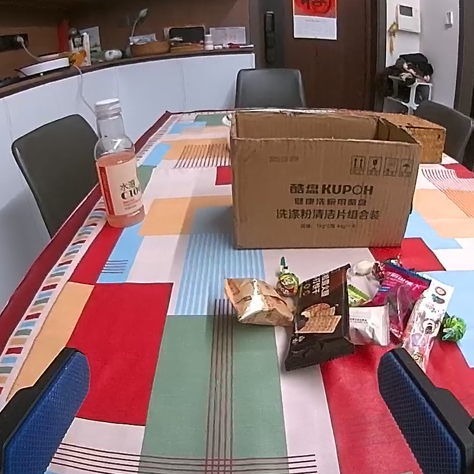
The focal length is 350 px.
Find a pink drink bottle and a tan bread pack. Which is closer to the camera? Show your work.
Pink drink bottle: pixel (118, 171), depth ≈ 48.5 cm
Tan bread pack: pixel (257, 300), depth ≈ 32.0 cm
Compare the depths: 32.0 < 48.5
Closer to the camera: tan bread pack
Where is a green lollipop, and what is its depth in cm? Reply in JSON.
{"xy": [453, 326], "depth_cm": 29.2}
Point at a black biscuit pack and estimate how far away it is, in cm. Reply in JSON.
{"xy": [321, 323], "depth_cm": 29.4}
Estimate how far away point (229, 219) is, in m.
0.534
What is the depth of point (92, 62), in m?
1.756
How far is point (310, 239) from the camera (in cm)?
44.6
